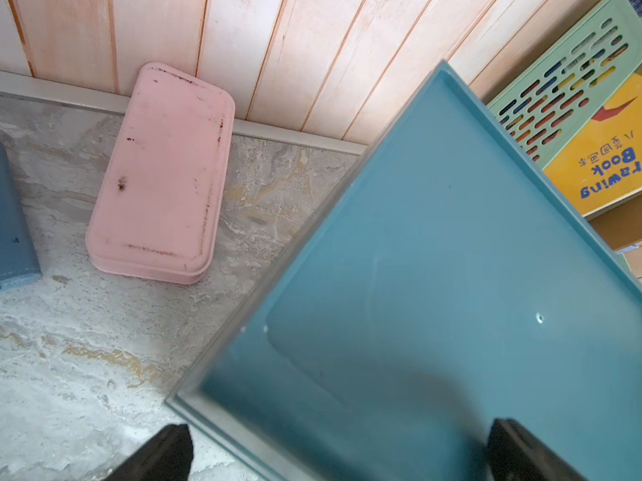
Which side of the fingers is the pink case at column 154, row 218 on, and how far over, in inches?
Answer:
left by 5.9
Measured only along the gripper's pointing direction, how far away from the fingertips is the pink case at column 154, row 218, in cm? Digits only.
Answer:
18.0
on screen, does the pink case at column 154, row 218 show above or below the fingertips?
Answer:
above
